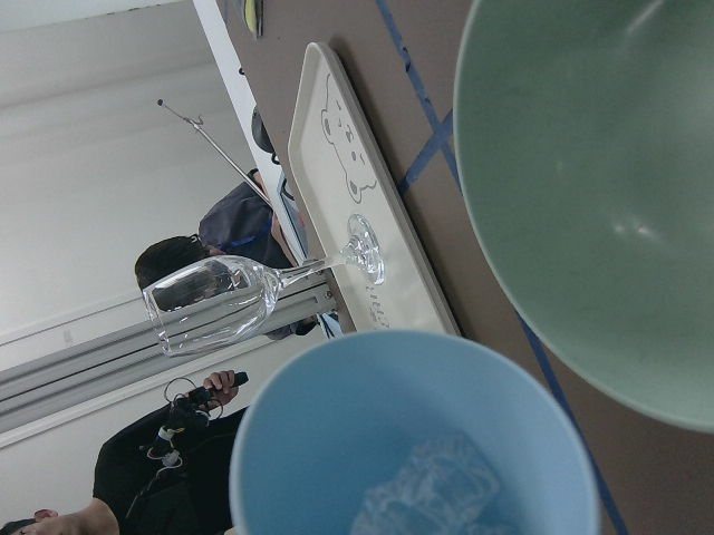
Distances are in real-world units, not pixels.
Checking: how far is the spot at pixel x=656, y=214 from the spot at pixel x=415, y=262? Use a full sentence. The spot at pixel x=415, y=262 lies at a distance from the spot at pixel x=656, y=214 of about 20.0 centimeters.
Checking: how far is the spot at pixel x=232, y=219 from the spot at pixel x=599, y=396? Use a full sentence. The spot at pixel x=599, y=396 lies at a distance from the spot at pixel x=232, y=219 of about 148.4 centimeters.
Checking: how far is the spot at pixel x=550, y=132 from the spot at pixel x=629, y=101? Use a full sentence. The spot at pixel x=629, y=101 lies at a distance from the spot at pixel x=550, y=132 of about 2.7 centimeters.
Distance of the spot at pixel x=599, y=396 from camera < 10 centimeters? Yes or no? No
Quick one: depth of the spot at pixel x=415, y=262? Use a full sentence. The spot at pixel x=415, y=262 has a depth from the camera of 36.9 centimeters.
